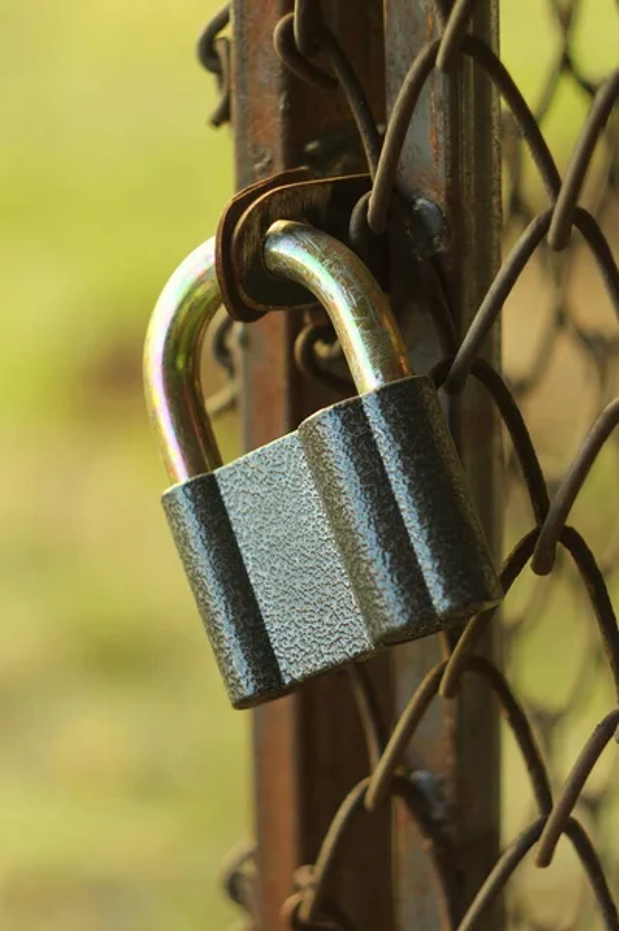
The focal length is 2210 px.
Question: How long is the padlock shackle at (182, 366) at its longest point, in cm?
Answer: 5.0 cm

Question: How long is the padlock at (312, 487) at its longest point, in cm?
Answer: 8.5 cm

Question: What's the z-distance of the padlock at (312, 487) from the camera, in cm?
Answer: 43.5 cm

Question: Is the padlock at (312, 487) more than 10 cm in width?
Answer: no

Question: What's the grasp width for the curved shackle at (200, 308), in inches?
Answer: 2.0 in

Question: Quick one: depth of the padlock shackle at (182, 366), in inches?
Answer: 18.2 in

